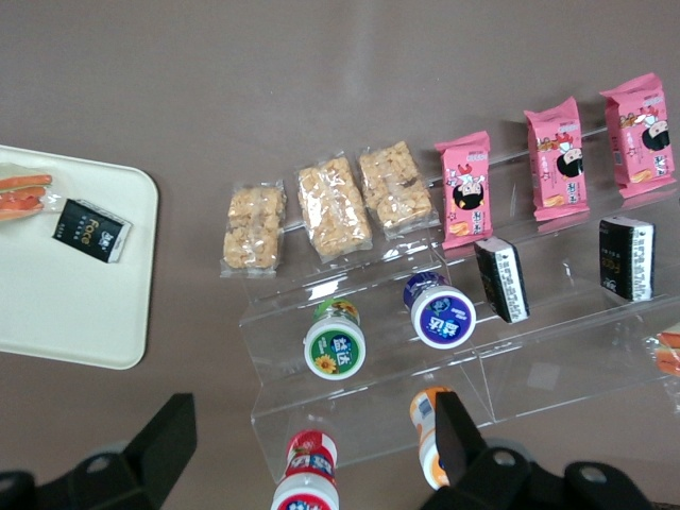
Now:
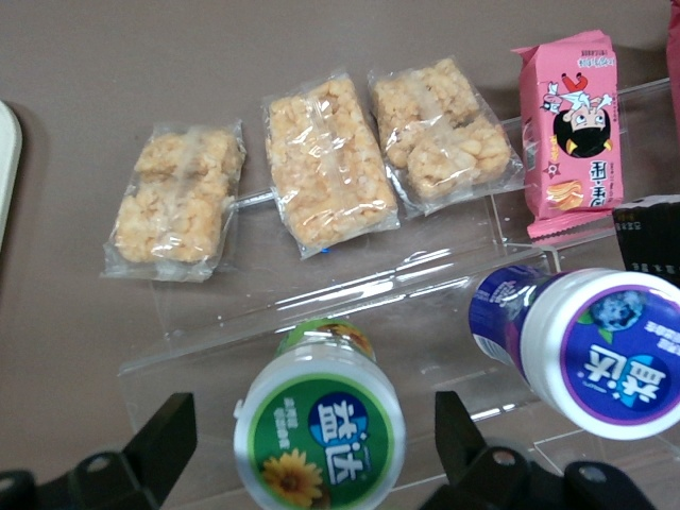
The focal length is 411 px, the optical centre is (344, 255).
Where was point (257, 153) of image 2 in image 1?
[292, 197]
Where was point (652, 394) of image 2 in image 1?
[453, 333]
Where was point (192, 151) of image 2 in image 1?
[259, 204]
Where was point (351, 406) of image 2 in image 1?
[345, 339]
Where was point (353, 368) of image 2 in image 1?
[345, 326]
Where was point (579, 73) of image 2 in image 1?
[467, 164]
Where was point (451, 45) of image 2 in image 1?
[406, 125]
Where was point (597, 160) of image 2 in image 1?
[476, 211]
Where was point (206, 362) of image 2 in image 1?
[270, 314]
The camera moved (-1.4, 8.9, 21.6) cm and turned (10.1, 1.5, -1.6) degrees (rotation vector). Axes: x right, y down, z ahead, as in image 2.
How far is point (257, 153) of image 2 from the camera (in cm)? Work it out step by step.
Same point in image 1: (292, 197)
Lens distortion: small
Without the rotation = (292, 197) rotated by (-10.1, -1.5, 1.6) degrees = (282, 268)
Parallax in y = 268 - 153 = 115 px
Pixels from centre = 268 - 255 = 13 px
Depth = (focal length * move down - pixels from centre * move ahead) / parallax = (411 * 8.9 - 13 * 21.6) / 115 = (3657.9 - 280.8) / 115 = 3377.1 / 115 = 29.4 cm
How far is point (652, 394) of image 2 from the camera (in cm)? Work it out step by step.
Same point in image 1: (453, 333)
Lens distortion: small
Without the rotation = (453, 333) rotated by (-10.1, -1.5, 1.6) degrees = (443, 414)
Parallax in x = 443 - 652 = -209 px
Pixels from centre = 443 - 344 = 99 px
Depth = (focal length * move right - pixels from centre * move ahead) / parallax = (411 * (-1.4) - 99 * 21.6) / (-209) = (-575.4 - 2138.4) / (-209) = -2713.8 / (-209) = 13.0 cm
